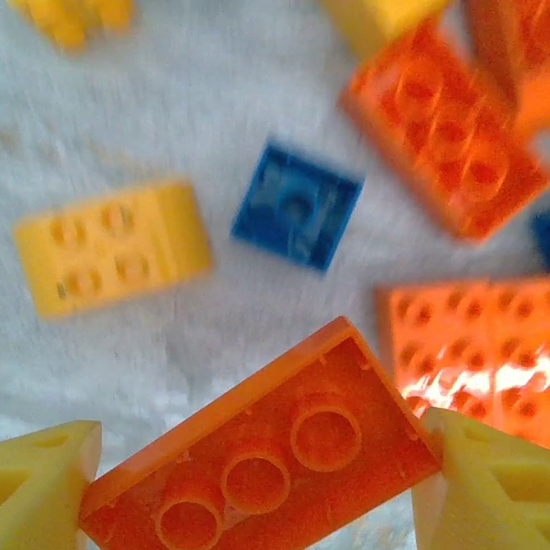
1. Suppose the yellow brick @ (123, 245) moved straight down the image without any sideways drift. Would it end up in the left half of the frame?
Yes.
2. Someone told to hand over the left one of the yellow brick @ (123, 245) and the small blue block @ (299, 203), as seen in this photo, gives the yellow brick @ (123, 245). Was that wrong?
No.
